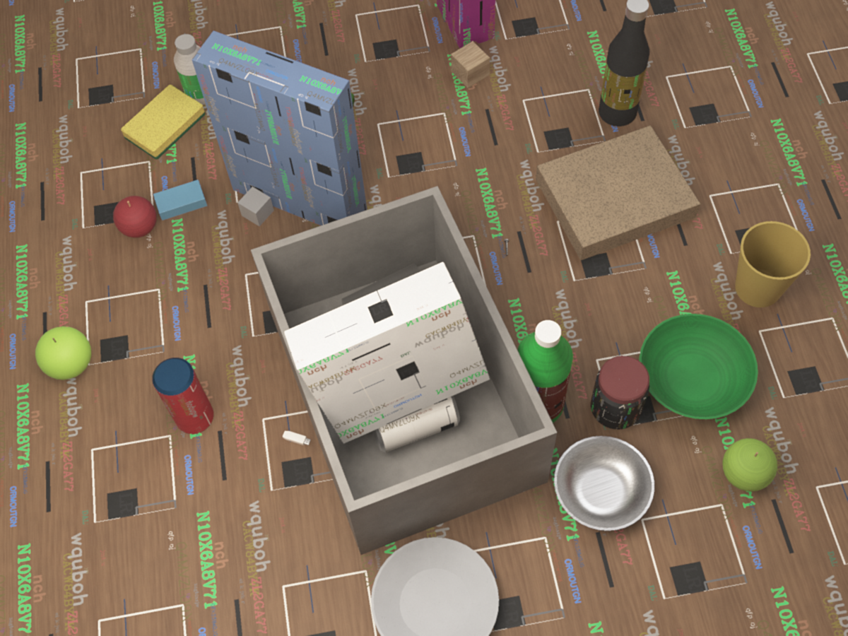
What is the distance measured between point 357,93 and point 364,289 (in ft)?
1.339

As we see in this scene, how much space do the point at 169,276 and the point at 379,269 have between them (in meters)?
0.312

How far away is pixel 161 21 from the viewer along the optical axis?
1.867 metres

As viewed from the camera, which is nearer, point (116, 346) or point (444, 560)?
point (444, 560)

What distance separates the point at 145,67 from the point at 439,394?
80.5cm

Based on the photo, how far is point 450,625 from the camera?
4.511 feet

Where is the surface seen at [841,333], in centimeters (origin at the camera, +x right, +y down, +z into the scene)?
(57.8, 2.2, 155.1)

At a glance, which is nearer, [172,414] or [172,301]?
[172,414]

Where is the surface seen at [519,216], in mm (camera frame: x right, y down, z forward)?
(142, -150, 1660)

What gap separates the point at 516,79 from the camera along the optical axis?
5.852 feet

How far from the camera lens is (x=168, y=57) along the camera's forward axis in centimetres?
183.0

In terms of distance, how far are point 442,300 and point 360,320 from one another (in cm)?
9.8

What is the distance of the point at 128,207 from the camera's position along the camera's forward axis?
63.85 inches

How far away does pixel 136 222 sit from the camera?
1.620 meters

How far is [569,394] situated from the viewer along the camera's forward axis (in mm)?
1521

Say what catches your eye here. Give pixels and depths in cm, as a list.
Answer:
- can (183, 395): 140.5 cm
- cup (769, 258): 157.7 cm

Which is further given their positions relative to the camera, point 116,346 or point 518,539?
point 116,346

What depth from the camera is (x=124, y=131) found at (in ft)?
5.678
